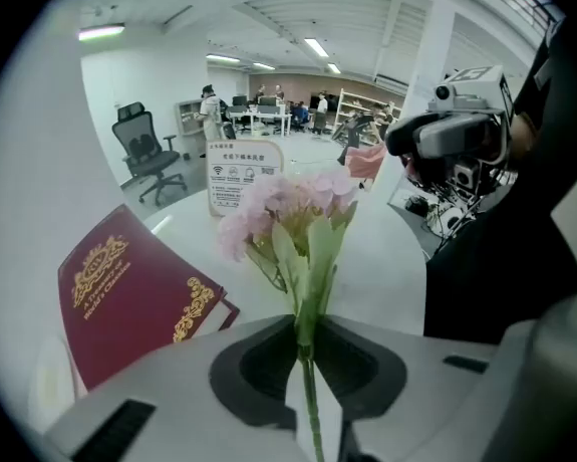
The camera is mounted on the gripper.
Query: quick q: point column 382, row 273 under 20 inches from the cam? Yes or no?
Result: Yes.
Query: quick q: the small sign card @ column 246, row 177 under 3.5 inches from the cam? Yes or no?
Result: No.
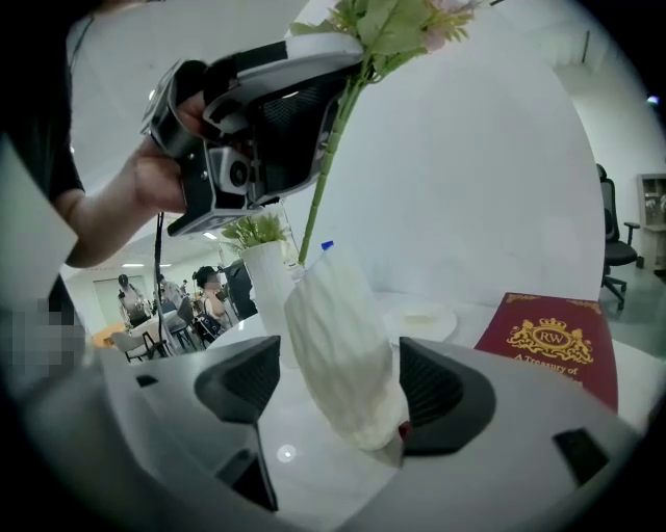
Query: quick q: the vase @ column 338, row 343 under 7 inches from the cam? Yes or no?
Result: Yes.
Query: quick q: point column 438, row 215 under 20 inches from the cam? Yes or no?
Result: Yes.
